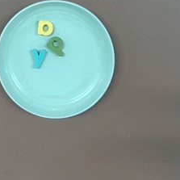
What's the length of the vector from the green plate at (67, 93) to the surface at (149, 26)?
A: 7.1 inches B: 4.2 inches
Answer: A: 7.1 inches
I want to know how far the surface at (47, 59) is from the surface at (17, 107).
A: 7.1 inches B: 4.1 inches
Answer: B: 4.1 inches
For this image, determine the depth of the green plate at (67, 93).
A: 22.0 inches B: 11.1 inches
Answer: A: 22.0 inches
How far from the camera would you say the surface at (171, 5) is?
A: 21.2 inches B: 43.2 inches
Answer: A: 21.2 inches
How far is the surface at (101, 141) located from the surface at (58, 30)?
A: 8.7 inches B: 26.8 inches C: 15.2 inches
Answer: A: 8.7 inches
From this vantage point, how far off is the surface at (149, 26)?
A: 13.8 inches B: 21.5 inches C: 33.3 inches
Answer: B: 21.5 inches
